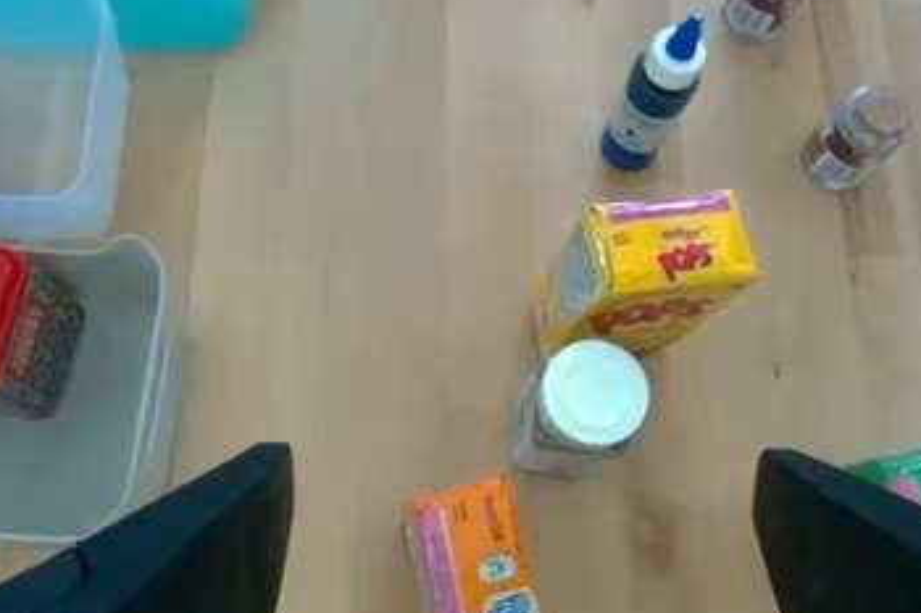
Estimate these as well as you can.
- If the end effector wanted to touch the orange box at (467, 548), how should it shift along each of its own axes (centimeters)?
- 0.1 centimeters to the left, 12.6 centimeters down and 17.2 centimeters forward
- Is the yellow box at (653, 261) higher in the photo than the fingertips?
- yes
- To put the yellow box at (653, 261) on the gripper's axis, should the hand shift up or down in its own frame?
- down
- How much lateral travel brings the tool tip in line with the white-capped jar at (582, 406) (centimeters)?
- 4.7 centimeters to the right
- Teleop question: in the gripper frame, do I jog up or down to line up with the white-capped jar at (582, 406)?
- down
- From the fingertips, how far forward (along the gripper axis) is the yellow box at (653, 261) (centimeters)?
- 24.6 centimeters
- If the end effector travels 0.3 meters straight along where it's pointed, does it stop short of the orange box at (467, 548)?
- no
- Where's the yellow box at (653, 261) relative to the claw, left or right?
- right
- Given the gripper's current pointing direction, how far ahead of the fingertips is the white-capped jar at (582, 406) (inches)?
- 8.8 inches
